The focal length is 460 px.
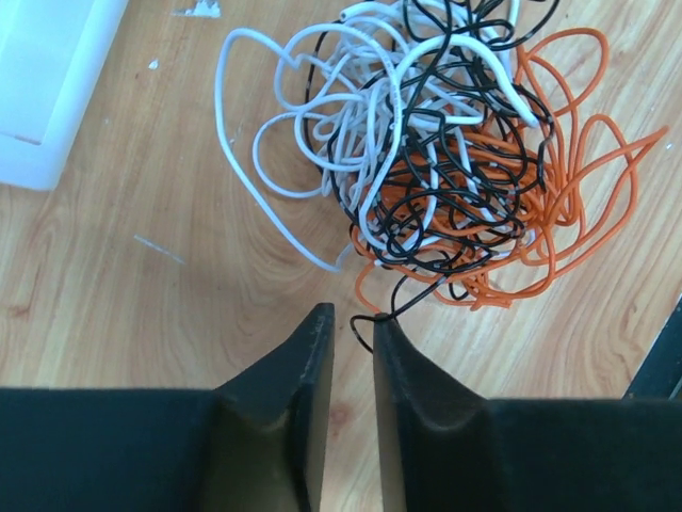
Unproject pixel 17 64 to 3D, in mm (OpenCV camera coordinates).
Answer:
(-95, -56, 137)

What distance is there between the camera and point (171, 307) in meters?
0.195

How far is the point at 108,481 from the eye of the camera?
0.031 meters

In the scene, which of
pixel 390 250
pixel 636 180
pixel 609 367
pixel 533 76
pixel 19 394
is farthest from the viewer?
pixel 609 367

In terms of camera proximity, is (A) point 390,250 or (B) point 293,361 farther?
(A) point 390,250

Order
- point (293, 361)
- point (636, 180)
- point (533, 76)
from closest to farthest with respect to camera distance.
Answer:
point (293, 361)
point (533, 76)
point (636, 180)

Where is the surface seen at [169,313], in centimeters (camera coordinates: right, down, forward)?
(-7.2, 2.4, 19.5)

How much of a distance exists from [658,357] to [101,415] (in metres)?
0.240

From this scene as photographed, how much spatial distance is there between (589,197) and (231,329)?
15.9 cm

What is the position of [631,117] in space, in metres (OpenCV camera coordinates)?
(0.116, -0.055, 0.178)

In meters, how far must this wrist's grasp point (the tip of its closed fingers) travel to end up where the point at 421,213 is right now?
0.041

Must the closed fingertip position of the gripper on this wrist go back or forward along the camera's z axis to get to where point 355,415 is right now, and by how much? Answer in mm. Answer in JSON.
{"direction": "forward", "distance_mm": 55}

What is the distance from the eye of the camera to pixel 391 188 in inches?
5.25

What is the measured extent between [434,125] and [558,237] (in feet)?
0.295

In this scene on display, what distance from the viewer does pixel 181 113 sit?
0.180 meters

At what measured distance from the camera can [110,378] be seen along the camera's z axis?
20.1cm

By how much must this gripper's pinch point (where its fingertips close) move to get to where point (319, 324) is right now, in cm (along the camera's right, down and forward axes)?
(-1.0, -0.2, -2.5)

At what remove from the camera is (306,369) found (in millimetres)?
92

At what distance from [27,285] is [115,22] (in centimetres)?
11.3

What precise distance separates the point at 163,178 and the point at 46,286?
6.8 cm

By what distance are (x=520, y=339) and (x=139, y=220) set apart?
167 millimetres

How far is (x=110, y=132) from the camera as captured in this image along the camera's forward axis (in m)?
0.182

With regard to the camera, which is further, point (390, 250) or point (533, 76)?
point (533, 76)

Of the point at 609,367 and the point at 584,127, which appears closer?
the point at 584,127

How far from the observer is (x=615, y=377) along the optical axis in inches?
7.85

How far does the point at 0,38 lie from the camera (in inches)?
5.22

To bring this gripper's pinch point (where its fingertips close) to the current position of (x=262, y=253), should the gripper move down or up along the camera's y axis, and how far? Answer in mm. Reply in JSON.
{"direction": "up", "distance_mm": 21}
